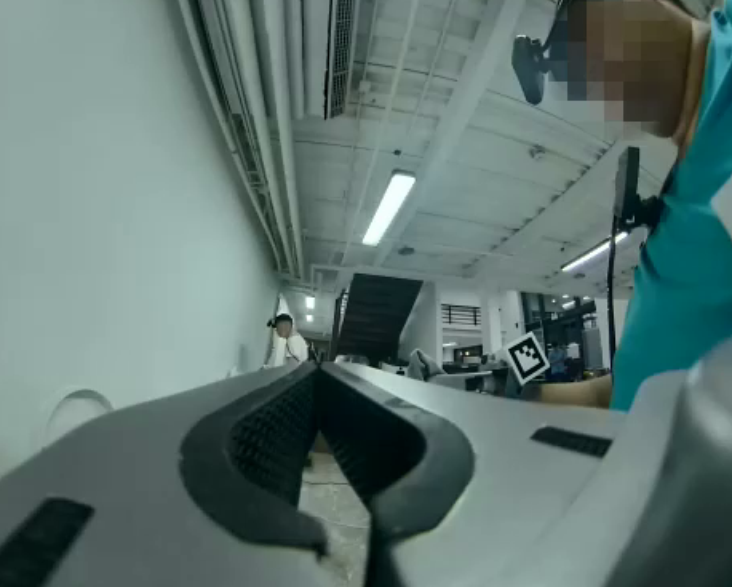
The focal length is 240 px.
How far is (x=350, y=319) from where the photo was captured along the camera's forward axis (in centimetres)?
454.1

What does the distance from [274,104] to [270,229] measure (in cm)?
154.4

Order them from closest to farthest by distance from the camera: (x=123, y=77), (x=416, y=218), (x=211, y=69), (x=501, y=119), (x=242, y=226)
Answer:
(x=123, y=77) < (x=211, y=69) < (x=501, y=119) < (x=242, y=226) < (x=416, y=218)

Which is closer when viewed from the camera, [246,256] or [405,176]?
[405,176]

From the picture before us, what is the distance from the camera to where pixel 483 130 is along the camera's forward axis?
1548mm

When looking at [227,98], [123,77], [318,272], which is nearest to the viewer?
[123,77]

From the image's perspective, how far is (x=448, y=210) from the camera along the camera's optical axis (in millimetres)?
2578

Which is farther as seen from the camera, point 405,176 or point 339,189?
point 339,189

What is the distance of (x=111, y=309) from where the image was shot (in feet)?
2.21

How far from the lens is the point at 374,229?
234.8 centimetres

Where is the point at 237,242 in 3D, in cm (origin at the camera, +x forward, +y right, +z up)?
(195.9, -116.7, 44.5)

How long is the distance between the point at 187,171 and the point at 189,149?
13.4 cm

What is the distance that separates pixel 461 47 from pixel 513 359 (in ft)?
5.40

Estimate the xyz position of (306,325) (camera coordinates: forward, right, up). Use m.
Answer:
(4.519, -1.115, -0.627)

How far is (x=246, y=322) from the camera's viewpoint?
99.30 inches

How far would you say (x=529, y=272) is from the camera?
3818 mm

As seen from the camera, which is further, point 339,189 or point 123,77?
point 339,189

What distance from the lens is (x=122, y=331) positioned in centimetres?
75.3

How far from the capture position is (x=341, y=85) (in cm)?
107.7

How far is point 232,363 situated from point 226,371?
157 millimetres

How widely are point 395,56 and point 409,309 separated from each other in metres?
3.82

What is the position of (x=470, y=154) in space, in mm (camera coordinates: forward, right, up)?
(1788, 922, 1114)

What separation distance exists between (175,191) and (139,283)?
535mm
